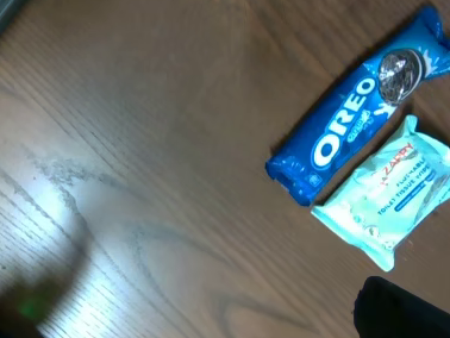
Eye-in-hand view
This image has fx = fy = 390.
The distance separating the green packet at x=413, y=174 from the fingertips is 34 cm.
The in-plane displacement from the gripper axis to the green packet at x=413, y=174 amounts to 22 cm to the right and 9 cm down.
